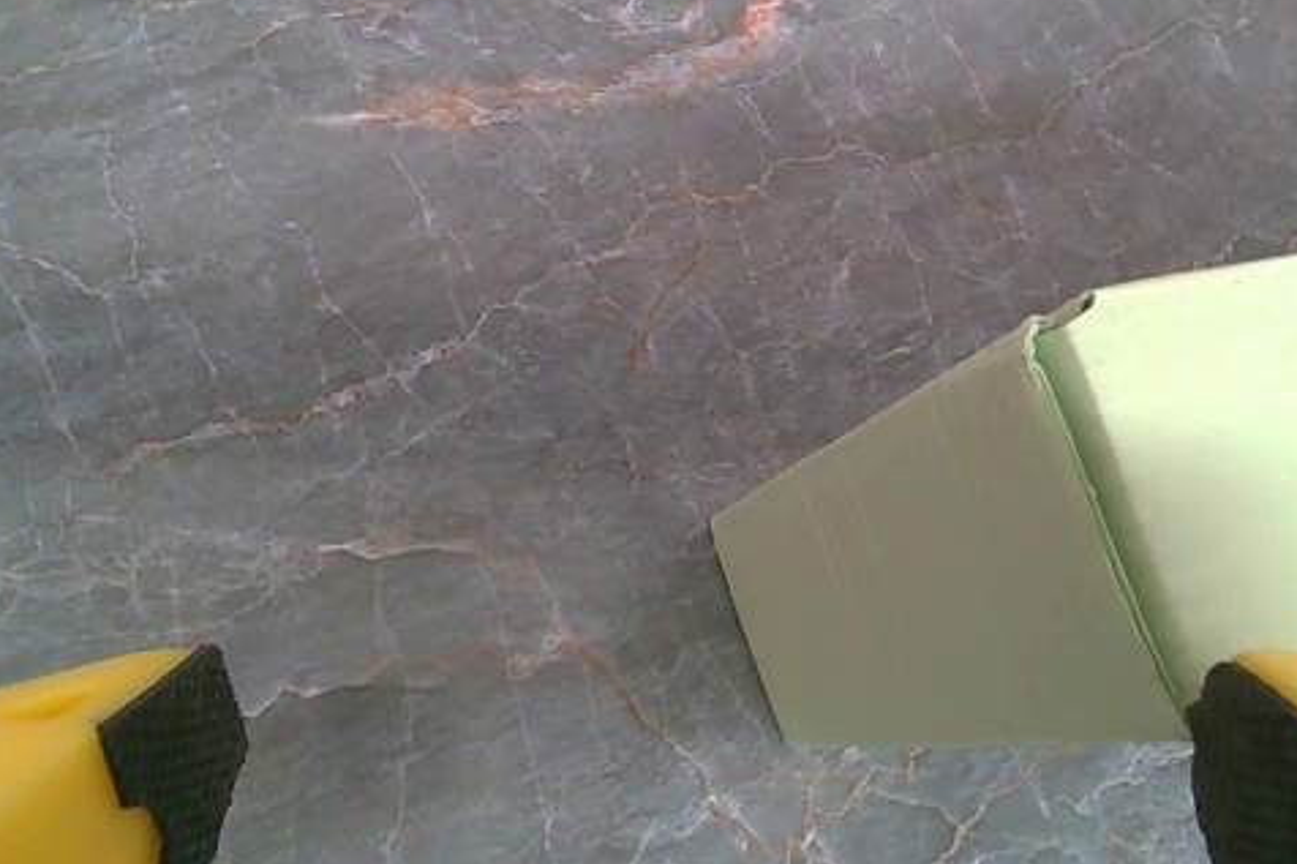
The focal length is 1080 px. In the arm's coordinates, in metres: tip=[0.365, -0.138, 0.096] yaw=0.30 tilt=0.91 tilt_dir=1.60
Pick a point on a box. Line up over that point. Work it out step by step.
Box: pixel (1260, 497)
Where the gripper would land: (543, 738)
Gap right in the picture ≈ 0.052 m
Gap up in the picture ≈ 0.019 m
Picture right, in the arm's axes = (cos(yaw), sin(yaw)) = (cos(0.30), sin(0.30)) = (0.955, 0.296)
Picture up, in the arm's axes = (-sin(yaw), cos(yaw)) = (-0.296, 0.955)
Move = gap right * picture right + gap up * picture up = 0.052 * (0.955, 0.296) + 0.019 * (-0.296, 0.955) = (0.044, 0.034) m
Target = tip + move = (0.365, -0.138) + (0.044, 0.034) = (0.409, -0.104) m
Distance to move = sqrt(0.044^2 + 0.034^2) = 0.056 m
Lined up already (within 0.02 m)? 0.056 >= 0.02, so no
